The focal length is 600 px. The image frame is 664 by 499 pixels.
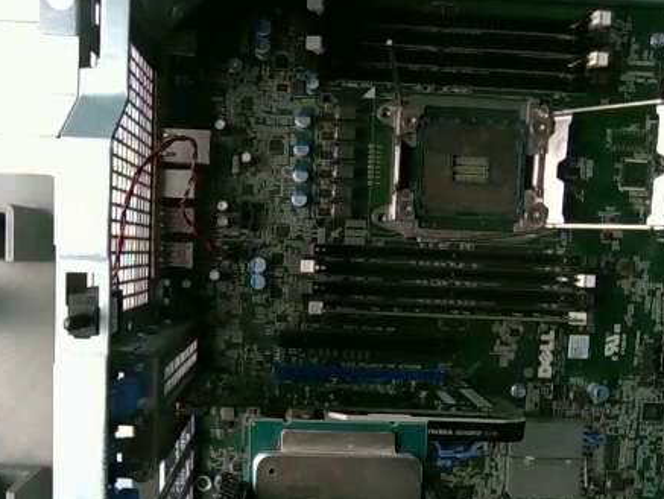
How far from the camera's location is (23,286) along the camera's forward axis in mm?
338

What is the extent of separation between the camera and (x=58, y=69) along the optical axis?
1.122 feet

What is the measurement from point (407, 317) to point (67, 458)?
0.663 feet

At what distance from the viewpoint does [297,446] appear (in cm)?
15.1

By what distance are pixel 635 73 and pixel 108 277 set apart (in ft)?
1.00

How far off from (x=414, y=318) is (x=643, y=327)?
0.430ft

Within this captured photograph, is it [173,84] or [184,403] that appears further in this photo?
[173,84]

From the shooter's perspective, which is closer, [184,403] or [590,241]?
[184,403]

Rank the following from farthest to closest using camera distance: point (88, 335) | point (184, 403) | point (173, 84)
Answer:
point (173, 84)
point (184, 403)
point (88, 335)

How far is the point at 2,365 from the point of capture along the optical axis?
0.34 meters

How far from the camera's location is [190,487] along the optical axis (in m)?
0.31

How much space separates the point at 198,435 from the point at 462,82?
0.796ft

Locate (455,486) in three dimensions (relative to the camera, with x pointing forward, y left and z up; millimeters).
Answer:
(336, -70, -135)

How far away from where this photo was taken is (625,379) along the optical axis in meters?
0.34

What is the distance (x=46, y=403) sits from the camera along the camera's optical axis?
1.109 feet

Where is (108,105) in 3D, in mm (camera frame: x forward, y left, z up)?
(189, 70, 45)

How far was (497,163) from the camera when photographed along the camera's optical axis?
1.103ft

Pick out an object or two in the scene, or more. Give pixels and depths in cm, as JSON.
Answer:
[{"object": "green motherboard", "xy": [278, 197], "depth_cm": 33.2}, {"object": "hinged plate", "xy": [611, 165], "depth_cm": 34.3}]
